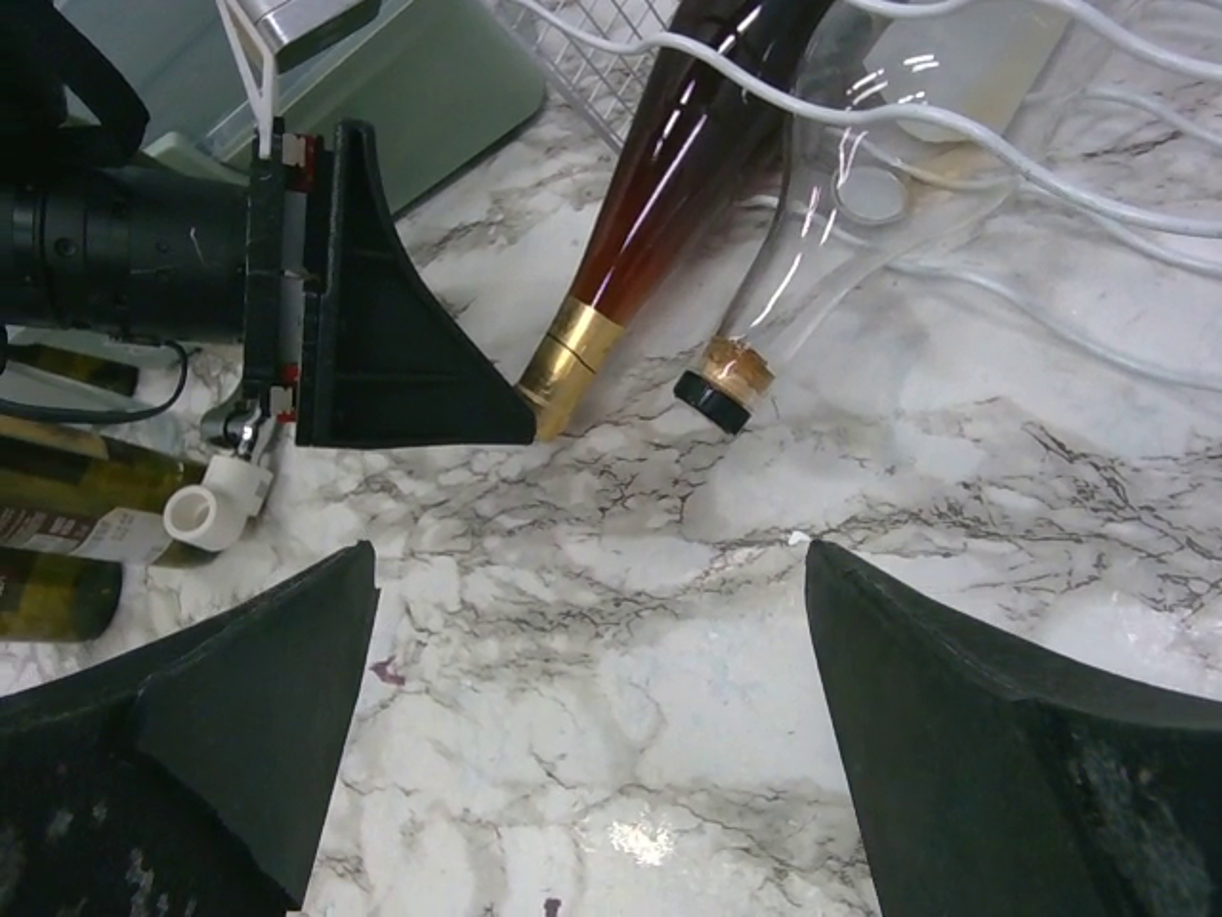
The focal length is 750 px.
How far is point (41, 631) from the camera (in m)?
0.524
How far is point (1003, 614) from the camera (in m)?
0.256
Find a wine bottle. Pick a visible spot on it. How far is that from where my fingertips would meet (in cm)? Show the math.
Where the fingertips would meet: pixel (587, 562), depth ≈ 14.9 cm
Wine bottle: pixel (83, 495), depth ≈ 42.3 cm
Forward = object depth - fingertip depth = 42.3 - 14.9 = 27.4 cm
Right of the fingertips ≈ -30.0 cm
Down from the fingertips ≈ -0.1 cm
Total distance = √(forward² + right² + down²) = √(27.4² + (-30.0)² + (-0.1)²) = 40.6 cm
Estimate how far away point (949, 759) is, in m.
0.083
